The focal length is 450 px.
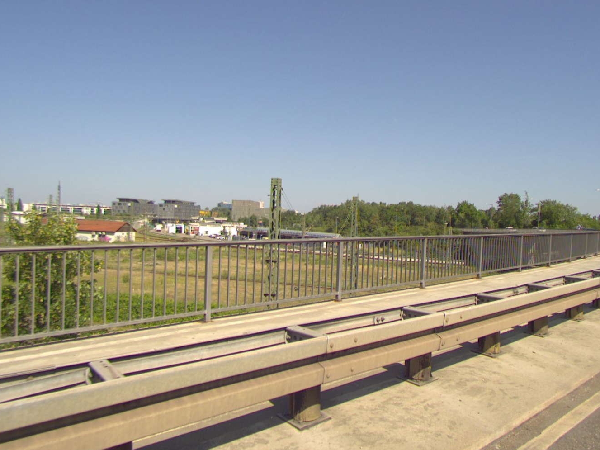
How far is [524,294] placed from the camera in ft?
18.7

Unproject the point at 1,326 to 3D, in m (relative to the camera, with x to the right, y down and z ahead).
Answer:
(-12.25, 4.02, 18.42)

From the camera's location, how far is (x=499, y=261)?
35.8 feet

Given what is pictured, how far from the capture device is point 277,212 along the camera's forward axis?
19.3m

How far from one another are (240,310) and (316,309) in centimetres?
905

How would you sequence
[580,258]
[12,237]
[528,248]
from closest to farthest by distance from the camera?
[528,248], [580,258], [12,237]

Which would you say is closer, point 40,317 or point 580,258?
point 580,258

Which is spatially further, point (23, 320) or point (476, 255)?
point (23, 320)

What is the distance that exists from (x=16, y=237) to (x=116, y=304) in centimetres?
2372

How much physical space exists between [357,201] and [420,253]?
2751 centimetres

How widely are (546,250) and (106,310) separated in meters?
36.4

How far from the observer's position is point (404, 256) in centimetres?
828

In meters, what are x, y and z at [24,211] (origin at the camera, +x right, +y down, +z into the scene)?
(-10.34, -0.47, 16.87)

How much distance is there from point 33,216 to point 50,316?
3668 millimetres

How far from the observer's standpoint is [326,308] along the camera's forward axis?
4661 centimetres

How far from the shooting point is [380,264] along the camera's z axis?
25.8 feet

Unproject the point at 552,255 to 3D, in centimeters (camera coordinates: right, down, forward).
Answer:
(761, 90, 1353)

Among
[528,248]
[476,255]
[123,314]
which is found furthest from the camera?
[123,314]

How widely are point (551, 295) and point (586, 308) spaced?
201 cm

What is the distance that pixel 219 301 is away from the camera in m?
48.3

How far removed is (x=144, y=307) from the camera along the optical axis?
39.9 metres

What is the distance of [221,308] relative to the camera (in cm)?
4053

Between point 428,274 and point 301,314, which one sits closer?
point 428,274
